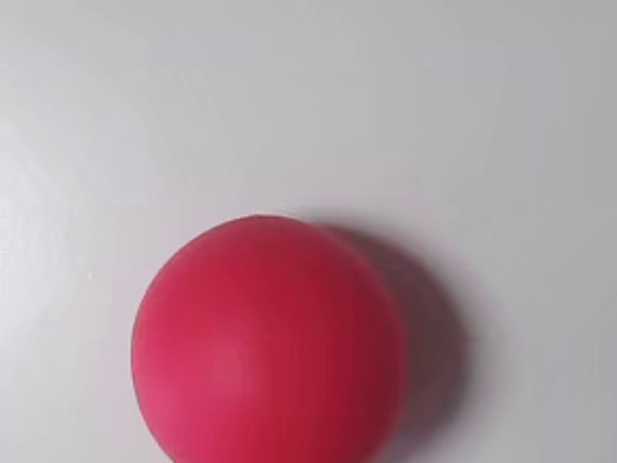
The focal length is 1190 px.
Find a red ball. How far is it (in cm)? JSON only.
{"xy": [273, 354], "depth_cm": 23.2}
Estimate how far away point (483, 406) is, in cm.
28.6
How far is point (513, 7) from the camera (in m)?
0.29
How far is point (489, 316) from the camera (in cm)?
28.6
